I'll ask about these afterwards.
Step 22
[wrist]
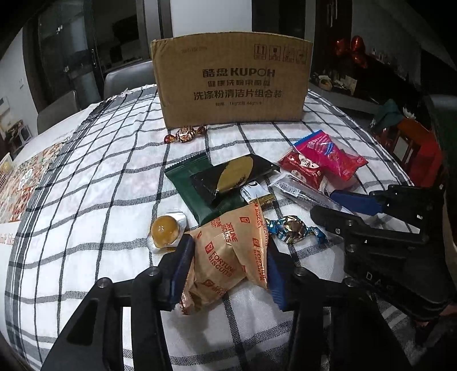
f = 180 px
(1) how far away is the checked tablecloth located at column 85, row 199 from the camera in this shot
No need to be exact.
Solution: Around 0.17 metres
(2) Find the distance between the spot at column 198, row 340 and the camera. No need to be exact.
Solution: Around 0.09 metres
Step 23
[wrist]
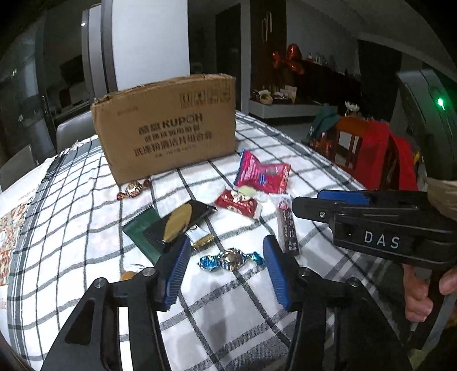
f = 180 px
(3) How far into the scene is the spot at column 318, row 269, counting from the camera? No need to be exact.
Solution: Around 0.16 metres
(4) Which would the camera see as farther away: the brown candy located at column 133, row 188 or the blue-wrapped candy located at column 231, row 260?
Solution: The brown candy
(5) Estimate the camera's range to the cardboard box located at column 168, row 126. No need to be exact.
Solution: Around 0.25 metres
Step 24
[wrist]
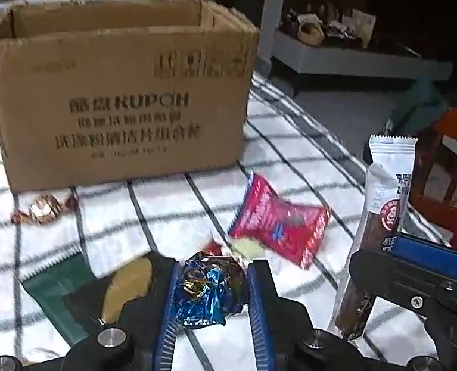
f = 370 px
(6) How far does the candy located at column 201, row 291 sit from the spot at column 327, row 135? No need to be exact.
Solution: Around 0.40 metres
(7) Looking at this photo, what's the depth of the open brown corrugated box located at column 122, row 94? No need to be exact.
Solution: Around 0.29 metres
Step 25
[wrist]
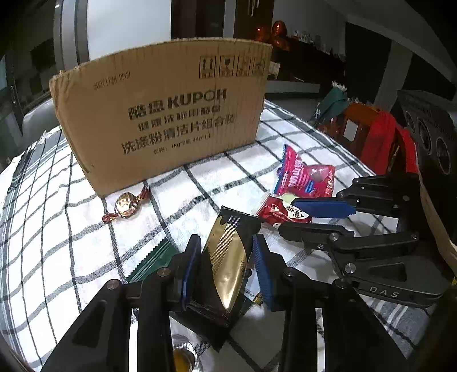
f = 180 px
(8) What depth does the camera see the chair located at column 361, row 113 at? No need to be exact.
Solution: Around 0.38 metres
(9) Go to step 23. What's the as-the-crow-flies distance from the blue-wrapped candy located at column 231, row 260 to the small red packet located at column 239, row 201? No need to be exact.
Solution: Around 0.08 metres
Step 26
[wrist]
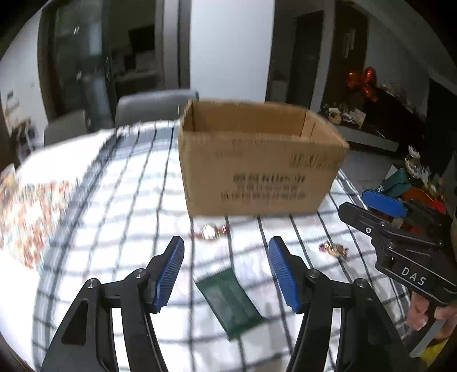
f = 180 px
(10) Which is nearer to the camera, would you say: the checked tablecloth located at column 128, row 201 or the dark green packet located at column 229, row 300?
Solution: The dark green packet
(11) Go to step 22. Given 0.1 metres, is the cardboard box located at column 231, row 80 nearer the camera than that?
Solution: No
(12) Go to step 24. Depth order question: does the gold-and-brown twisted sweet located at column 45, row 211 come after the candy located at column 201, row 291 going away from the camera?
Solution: Yes
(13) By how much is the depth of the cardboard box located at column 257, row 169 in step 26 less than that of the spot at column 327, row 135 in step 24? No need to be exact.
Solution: 0.26 metres
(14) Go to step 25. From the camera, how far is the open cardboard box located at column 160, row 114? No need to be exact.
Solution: Around 0.15 metres
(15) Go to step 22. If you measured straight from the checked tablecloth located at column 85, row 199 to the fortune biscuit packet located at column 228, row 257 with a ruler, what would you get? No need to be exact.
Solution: Around 0.20 metres
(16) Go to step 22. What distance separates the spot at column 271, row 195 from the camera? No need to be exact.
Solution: Around 0.16 metres
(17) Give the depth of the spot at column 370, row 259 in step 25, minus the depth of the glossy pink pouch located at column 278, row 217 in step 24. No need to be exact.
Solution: -0.22 metres
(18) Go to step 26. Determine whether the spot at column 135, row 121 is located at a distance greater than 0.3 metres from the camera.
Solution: Yes
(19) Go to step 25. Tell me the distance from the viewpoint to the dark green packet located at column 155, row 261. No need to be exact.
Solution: Around 0.13 metres
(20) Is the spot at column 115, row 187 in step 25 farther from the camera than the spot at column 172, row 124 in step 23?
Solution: No
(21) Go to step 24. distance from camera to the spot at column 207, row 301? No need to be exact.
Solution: Around 0.11 metres
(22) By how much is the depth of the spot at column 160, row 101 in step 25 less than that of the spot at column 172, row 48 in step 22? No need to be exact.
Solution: 0.02 metres
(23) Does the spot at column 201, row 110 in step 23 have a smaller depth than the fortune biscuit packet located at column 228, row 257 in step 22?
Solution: No
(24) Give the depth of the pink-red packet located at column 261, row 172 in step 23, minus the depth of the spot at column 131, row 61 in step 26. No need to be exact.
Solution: -2.13 metres
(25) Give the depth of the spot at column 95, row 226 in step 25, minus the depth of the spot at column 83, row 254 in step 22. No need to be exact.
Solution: 0.02 metres
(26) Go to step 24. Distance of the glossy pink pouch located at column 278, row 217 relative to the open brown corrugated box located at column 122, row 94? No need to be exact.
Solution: Around 0.16 metres
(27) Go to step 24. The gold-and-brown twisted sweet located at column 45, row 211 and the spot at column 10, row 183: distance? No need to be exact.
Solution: Around 0.05 metres
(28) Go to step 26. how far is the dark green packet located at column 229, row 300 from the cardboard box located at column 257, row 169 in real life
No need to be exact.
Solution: Around 0.17 metres
